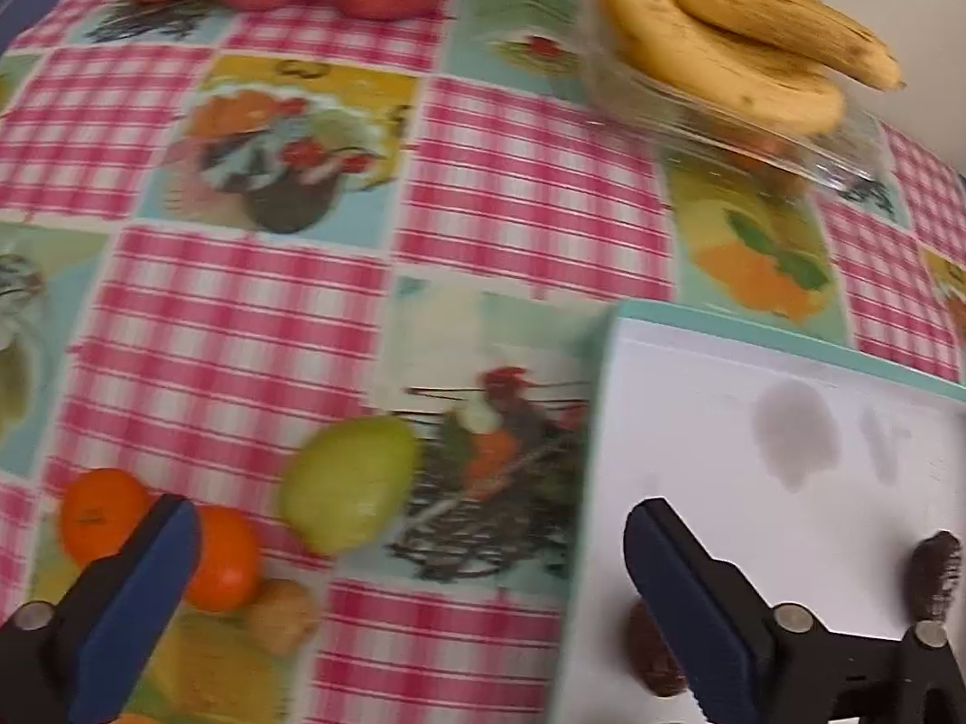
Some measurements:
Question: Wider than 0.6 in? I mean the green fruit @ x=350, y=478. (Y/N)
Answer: Y

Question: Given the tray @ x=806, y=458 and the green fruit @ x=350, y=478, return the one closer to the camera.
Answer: the green fruit

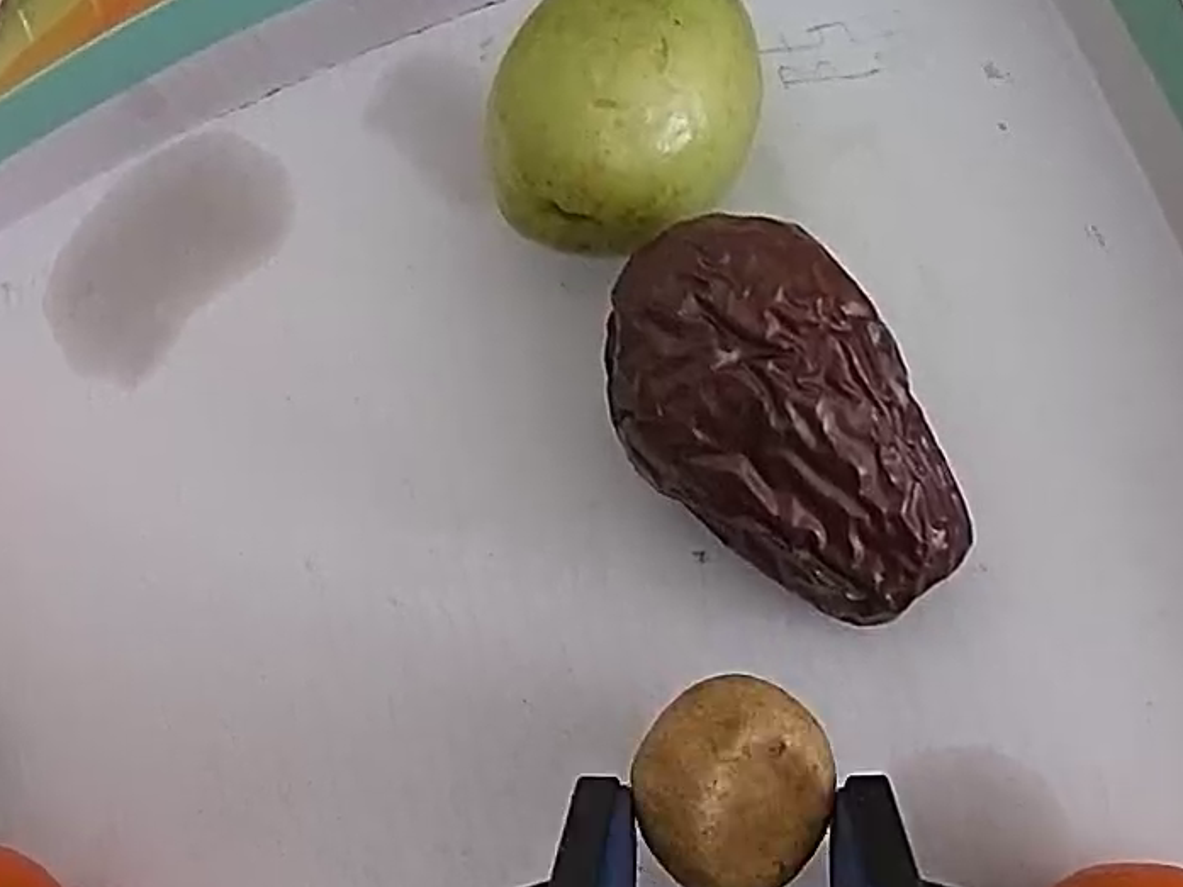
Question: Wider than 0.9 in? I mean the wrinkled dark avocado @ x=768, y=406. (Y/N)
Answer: Y

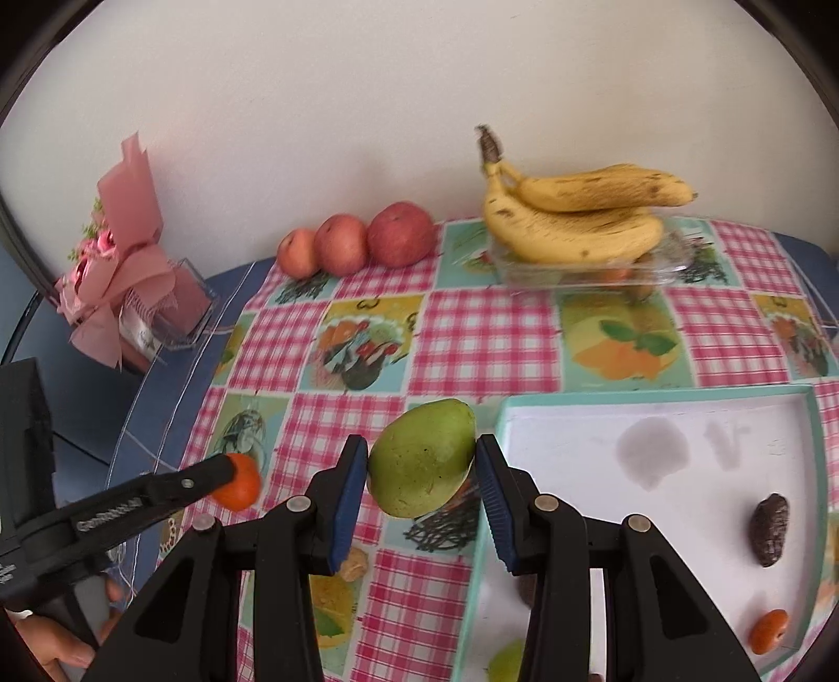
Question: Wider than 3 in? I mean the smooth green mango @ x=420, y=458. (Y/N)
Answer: N

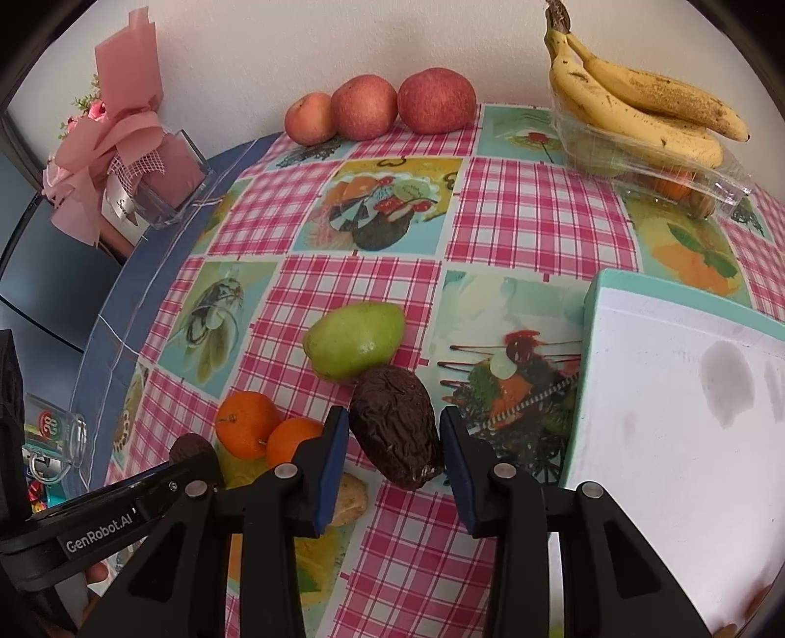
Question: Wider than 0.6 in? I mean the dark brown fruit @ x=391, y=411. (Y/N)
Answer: Y

